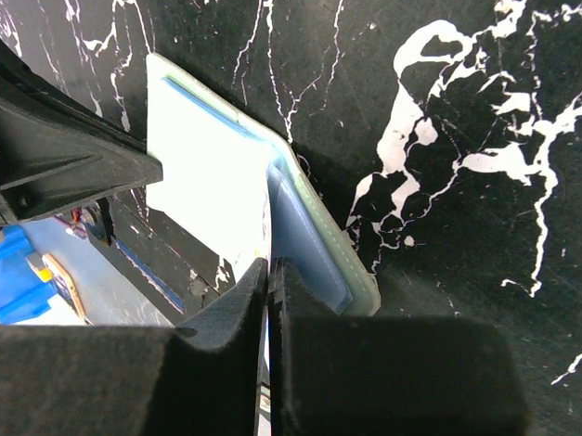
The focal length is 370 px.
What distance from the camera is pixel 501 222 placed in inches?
4.47

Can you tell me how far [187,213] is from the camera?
225 millimetres

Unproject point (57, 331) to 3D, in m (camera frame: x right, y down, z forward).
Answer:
(-0.021, 0.010, 0.032)

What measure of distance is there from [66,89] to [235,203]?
17.8 cm

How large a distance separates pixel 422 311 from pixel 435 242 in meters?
0.04

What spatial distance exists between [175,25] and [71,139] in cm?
7.9

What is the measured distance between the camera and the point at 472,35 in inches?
3.74

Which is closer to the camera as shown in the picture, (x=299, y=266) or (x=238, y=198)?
(x=299, y=266)

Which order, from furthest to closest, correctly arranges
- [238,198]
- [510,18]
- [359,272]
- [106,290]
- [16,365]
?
[106,290], [238,198], [359,272], [510,18], [16,365]

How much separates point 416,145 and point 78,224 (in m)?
0.42

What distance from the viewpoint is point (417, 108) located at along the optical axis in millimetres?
113

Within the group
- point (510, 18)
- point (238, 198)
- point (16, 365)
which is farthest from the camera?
point (238, 198)

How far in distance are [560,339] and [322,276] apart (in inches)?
3.30

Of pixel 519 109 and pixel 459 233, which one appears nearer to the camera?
pixel 519 109

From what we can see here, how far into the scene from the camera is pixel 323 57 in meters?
0.12

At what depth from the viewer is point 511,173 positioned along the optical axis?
10.5 centimetres

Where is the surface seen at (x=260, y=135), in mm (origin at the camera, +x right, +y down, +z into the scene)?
(-13, -35, 158)

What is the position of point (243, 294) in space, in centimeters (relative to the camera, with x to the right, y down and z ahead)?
(-1.3, 2.1, 9.9)

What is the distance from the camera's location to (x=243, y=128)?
163 mm

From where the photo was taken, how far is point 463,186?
11.6 centimetres

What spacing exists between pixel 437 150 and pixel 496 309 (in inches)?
2.45

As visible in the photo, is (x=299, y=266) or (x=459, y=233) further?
(x=299, y=266)

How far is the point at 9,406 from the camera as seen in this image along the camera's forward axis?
0.03 metres
